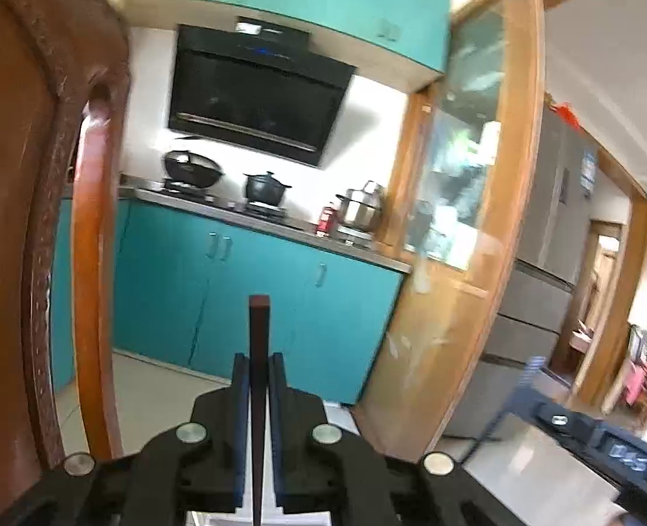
- Where along the depth axis is the spot at pixel (x=222, y=22), counting from the camera? Roughly is fine.
- Roughly 1.6m.
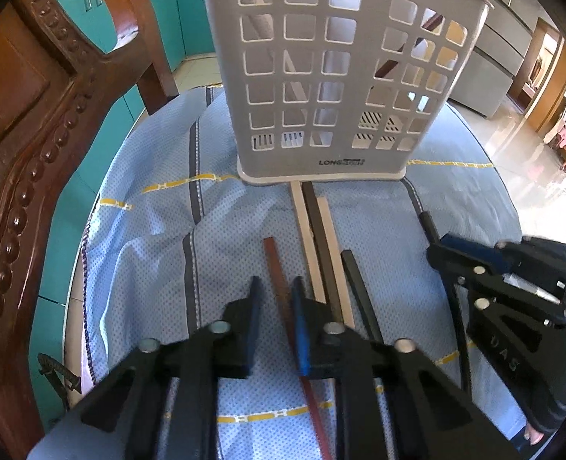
- Where along the depth axis is the spot at pixel (x=170, y=79), counting from the camera? Roughly is fine.
- Roughly 0.2m.
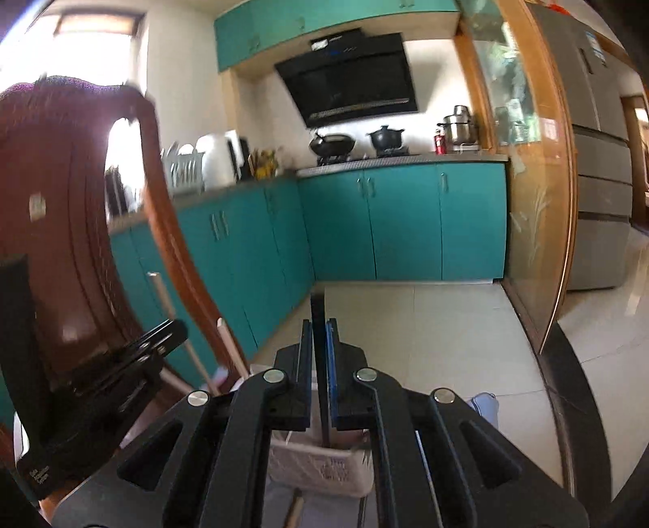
- Where along the depth axis is the basket at (x=321, y=467), counting from the camera? Roughly is fine.
- Roughly 0.2m.
